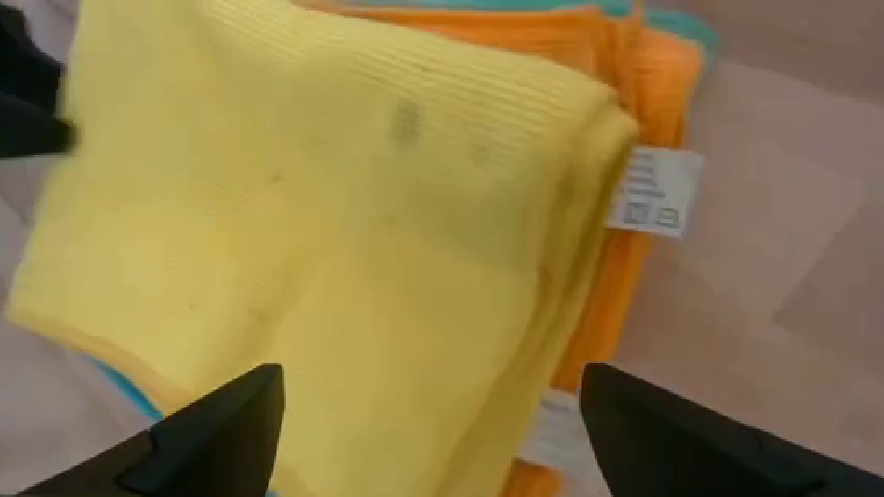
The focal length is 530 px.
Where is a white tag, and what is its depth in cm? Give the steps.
Pixel: (658, 187)
Edge pixels: (647, 231), (664, 148)
Size in the image = √((664 − 647)² + (231 − 148)²) = 85 px
Real size ≈ 2.6 cm
Depth = focal length × real size / size in the image = 530 × 2.6 / 85 = 16.2 cm
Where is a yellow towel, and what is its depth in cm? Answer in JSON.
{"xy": [321, 210], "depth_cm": 16.2}
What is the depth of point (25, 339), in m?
0.371
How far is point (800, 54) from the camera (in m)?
0.163
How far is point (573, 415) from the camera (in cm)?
18.4
